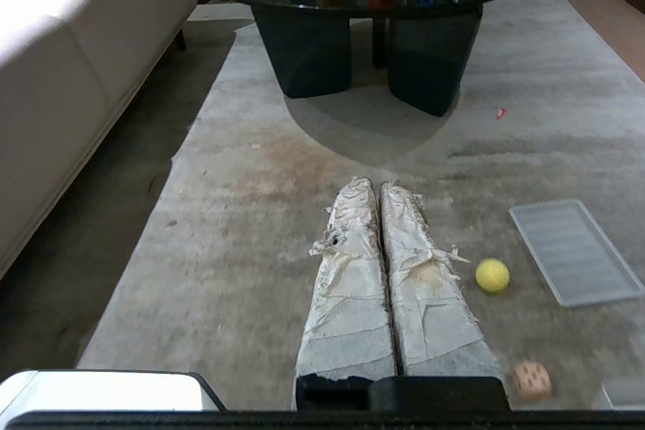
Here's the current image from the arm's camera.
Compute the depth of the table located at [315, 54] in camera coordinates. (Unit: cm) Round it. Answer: 121cm
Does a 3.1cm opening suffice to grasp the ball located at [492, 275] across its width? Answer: no
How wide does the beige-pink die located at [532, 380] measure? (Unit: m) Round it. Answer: 0.06m
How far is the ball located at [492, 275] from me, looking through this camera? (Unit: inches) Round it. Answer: 31in
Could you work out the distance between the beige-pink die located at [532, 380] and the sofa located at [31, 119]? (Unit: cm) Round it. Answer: 108cm
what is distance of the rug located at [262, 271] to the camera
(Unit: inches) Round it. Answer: 34in
